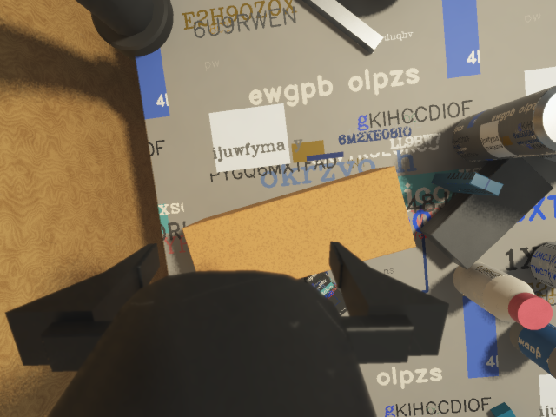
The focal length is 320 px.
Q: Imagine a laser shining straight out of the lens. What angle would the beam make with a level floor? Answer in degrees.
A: 84 degrees
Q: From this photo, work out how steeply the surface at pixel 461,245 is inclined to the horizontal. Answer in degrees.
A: 0 degrees
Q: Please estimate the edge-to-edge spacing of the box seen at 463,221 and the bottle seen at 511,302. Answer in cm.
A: 0.8 cm
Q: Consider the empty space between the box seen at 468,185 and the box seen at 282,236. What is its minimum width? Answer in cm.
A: 5.9 cm
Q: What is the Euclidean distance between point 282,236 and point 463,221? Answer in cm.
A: 20.2 cm
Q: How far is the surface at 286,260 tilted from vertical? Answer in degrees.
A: 90 degrees
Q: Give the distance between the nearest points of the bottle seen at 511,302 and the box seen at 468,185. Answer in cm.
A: 8.5 cm
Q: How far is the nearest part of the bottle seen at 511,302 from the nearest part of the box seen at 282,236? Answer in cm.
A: 9.0 cm
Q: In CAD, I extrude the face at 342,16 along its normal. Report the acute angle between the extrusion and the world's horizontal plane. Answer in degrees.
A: 90 degrees
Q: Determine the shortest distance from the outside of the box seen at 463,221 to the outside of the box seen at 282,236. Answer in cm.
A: 3.3 cm
